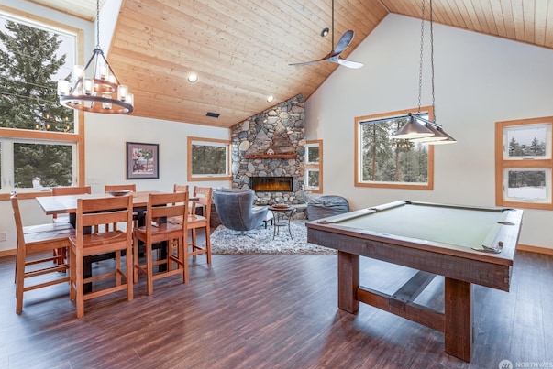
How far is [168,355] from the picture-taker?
2016mm

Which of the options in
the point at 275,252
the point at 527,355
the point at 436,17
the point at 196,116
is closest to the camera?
the point at 527,355

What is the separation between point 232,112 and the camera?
697cm

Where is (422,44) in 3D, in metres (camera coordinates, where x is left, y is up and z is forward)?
(-2.98, 2.87, 5.69)

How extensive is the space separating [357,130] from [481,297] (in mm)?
4498

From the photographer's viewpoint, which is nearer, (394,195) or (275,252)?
(275,252)

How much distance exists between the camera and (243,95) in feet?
21.2

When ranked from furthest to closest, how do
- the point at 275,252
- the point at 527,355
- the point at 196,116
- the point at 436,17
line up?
the point at 196,116, the point at 436,17, the point at 275,252, the point at 527,355

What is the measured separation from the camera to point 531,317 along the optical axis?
8.39 ft

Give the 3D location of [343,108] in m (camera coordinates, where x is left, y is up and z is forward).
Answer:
(-1.68, 1.92, 6.96)

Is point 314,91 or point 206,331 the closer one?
point 206,331

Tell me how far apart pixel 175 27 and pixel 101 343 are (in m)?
4.32

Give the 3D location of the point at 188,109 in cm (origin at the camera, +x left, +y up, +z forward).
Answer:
(200, 170, 621)

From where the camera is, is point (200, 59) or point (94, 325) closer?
point (94, 325)

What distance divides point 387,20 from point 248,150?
14.6 feet

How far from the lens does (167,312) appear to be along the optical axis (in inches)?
103

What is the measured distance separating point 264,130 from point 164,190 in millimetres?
3030

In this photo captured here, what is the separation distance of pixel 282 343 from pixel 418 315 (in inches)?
43.8

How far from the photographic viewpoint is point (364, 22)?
6.01 metres

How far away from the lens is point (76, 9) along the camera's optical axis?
4641mm

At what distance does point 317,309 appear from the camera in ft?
8.88

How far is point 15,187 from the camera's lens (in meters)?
4.35

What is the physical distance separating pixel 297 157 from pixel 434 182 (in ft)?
11.0
